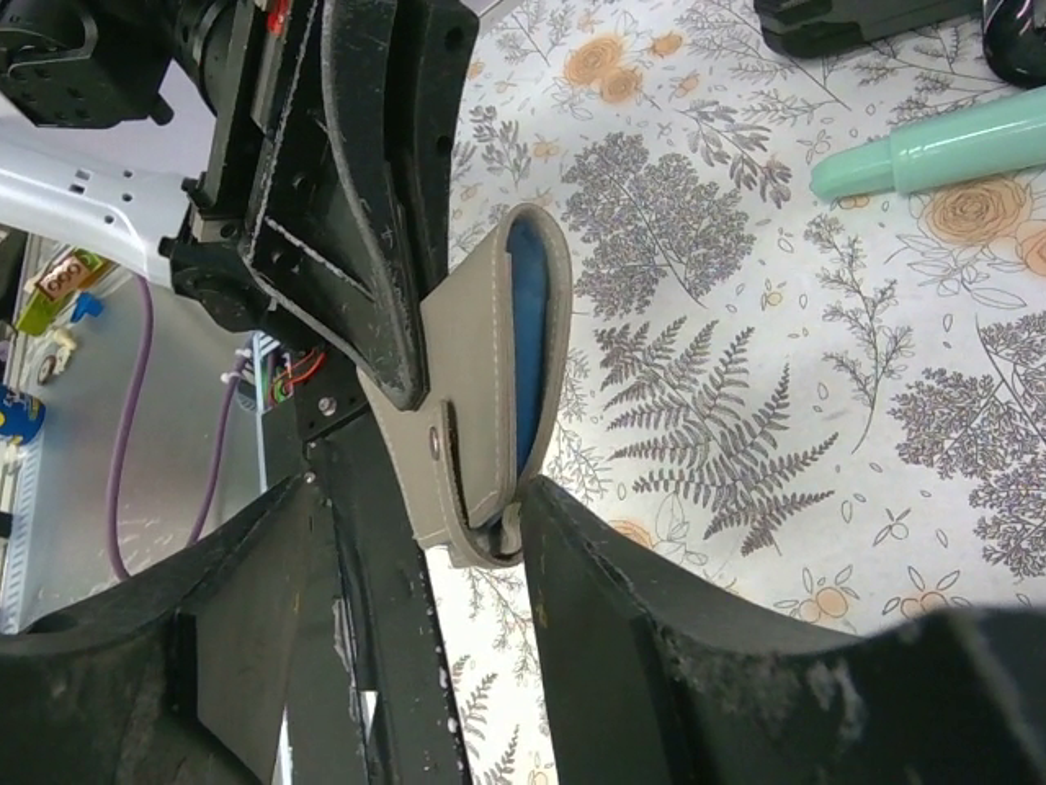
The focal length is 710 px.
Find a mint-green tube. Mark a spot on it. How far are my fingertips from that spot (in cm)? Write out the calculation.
Where the fingertips would meet: pixel (414, 487), depth ≈ 14.9 cm
Mint-green tube: pixel (1040, 126), depth ≈ 30.2 cm
Forward = object depth − fingertip depth = 30.2 − 14.9 = 15.3 cm
Right of the fingertips ≈ 26.9 cm
Down from the fingertips ≈ -13.6 cm
Straight-line distance = √(forward² + right² + down²) = √(15.3² + 26.9² + (-13.6)²) = 33.8 cm
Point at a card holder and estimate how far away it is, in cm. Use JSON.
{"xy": [453, 440], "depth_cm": 21.4}
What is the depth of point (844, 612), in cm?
30.1
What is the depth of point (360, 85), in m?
0.203
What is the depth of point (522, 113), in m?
0.540
